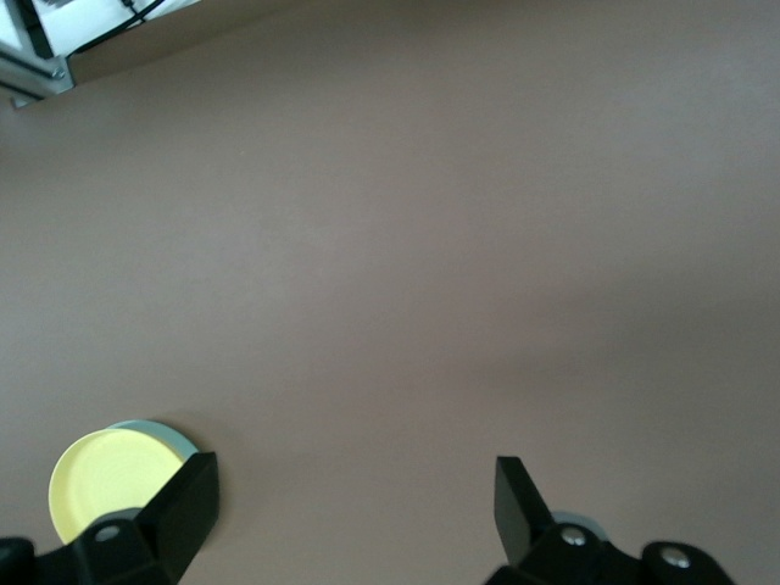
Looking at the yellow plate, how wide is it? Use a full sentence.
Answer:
In reality, the yellow plate is 4.1 inches wide.
